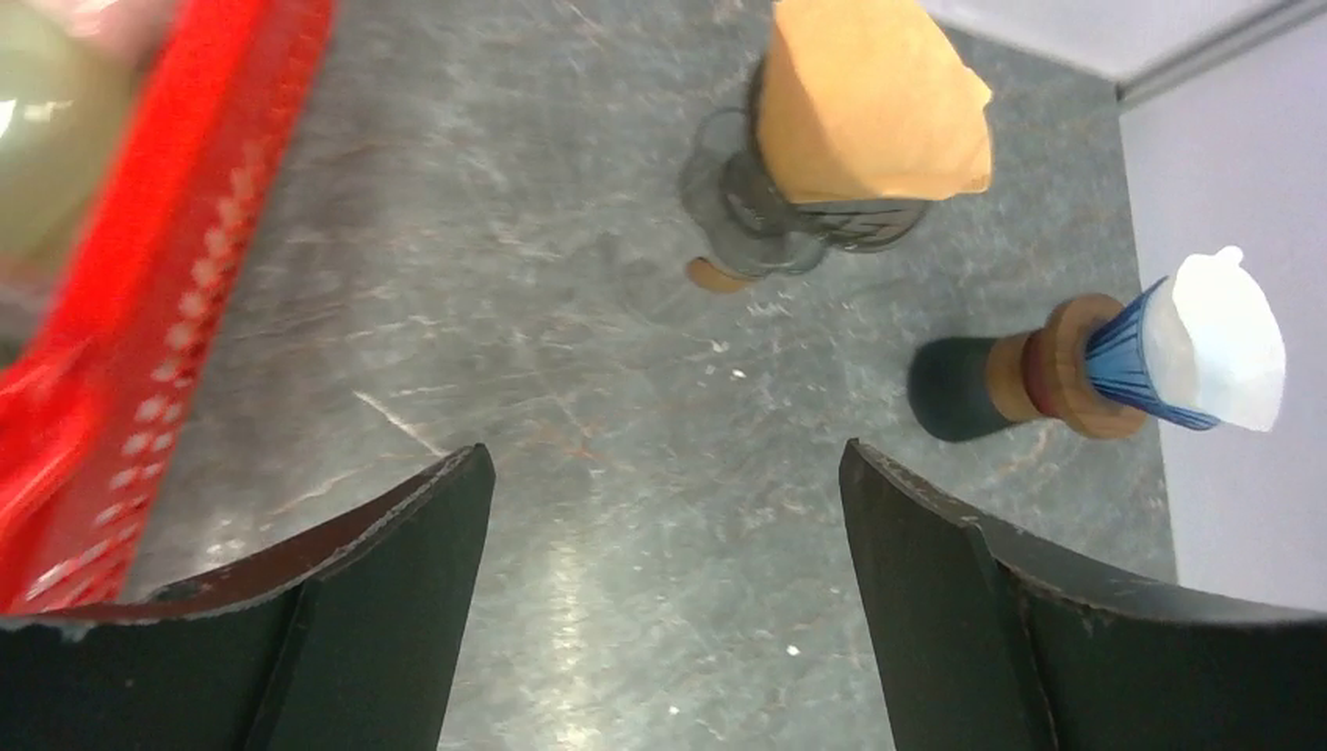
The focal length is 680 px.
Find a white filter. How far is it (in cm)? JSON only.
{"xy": [1213, 344], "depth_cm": 37.0}
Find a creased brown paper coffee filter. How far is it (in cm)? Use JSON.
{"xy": [872, 132], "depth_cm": 25.5}
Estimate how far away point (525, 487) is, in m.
0.42
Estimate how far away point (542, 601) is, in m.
0.42
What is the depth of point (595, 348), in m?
0.46
